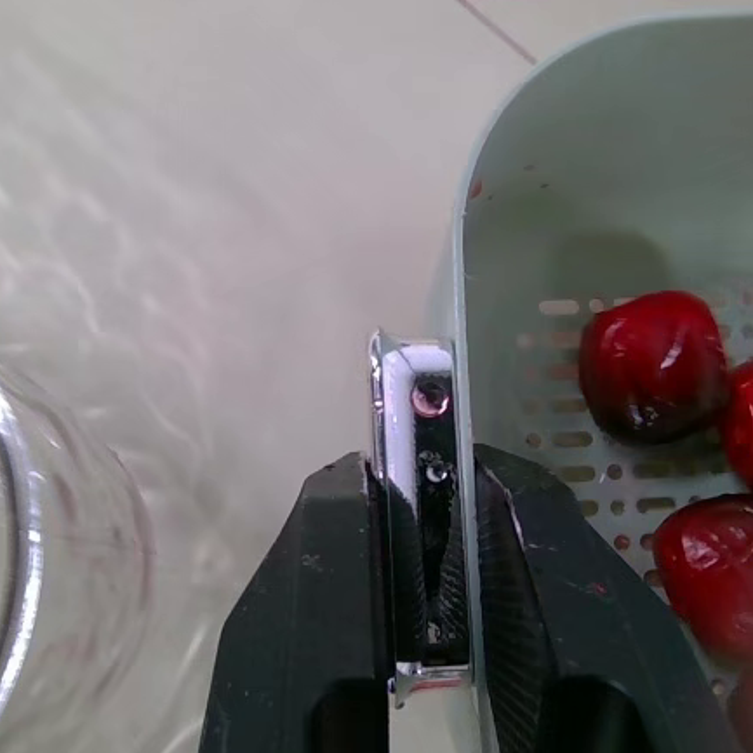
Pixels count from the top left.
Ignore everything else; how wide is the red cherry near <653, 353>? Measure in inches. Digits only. 1.0
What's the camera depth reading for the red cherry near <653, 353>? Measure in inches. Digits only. 4.9
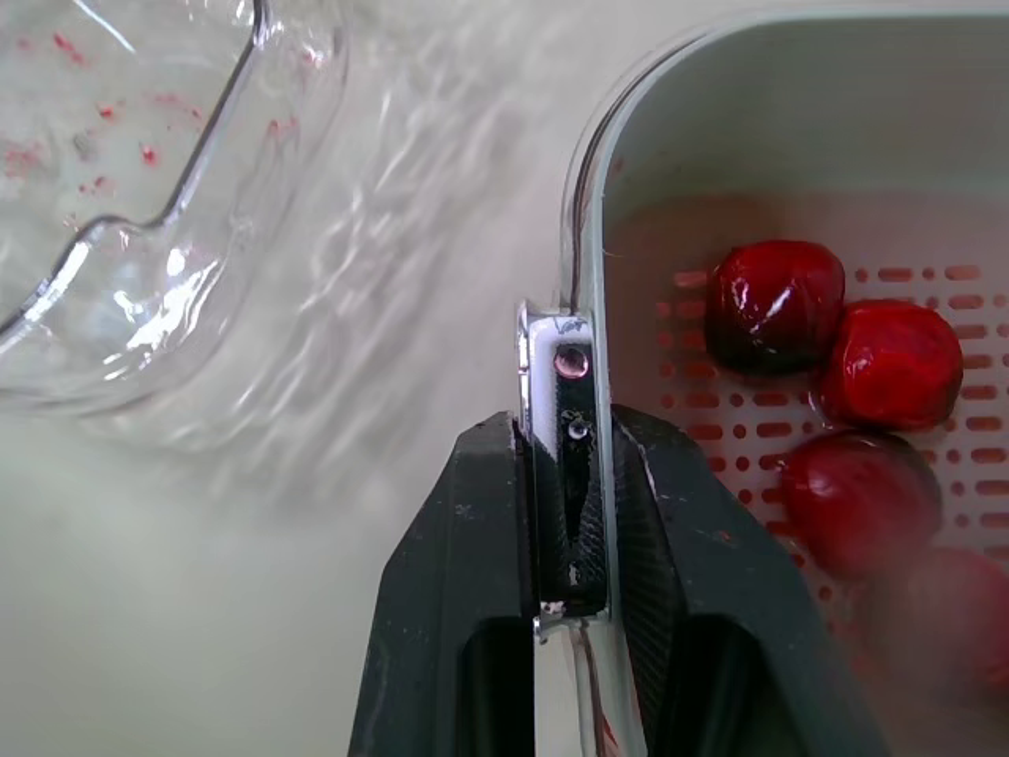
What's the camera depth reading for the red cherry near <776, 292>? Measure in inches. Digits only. 5.4
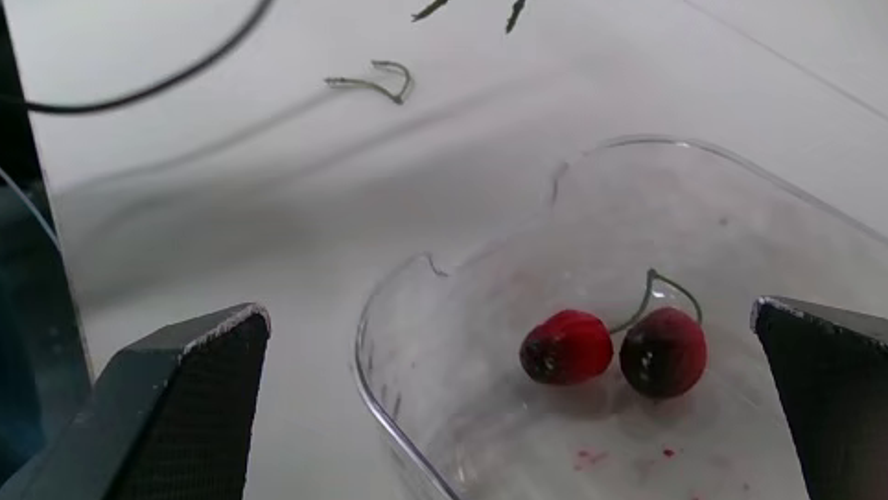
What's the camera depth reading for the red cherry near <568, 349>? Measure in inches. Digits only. 10.3
